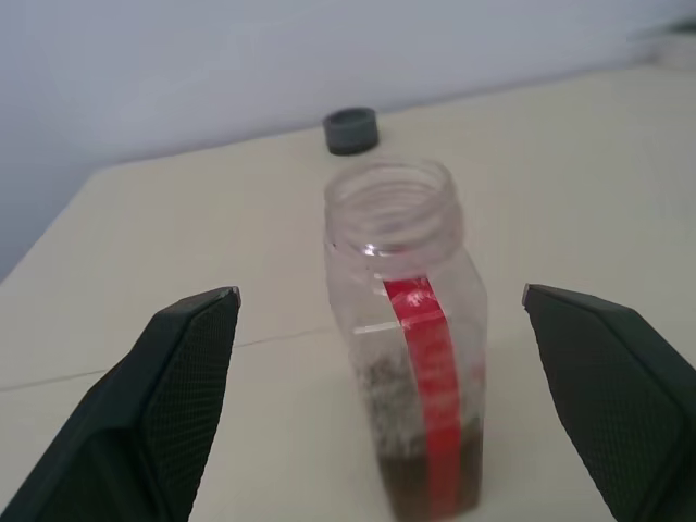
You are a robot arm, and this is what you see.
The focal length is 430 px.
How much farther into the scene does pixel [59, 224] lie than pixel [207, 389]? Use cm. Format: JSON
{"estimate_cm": 44.8}

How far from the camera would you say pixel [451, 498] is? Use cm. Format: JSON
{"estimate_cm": 17.7}

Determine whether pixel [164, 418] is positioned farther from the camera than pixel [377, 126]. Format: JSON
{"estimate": false}

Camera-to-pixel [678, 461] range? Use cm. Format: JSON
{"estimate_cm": 6.0}

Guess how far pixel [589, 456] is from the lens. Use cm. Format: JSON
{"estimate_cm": 7.6}

